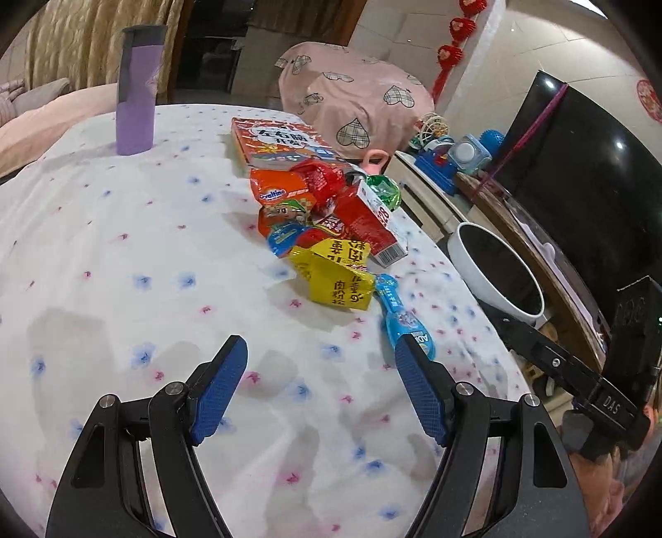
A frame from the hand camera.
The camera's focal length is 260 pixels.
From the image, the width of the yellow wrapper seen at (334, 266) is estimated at 6.0 cm.
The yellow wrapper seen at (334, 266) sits 18.5 cm from the camera.
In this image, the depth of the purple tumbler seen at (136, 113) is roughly 22.8 cm.
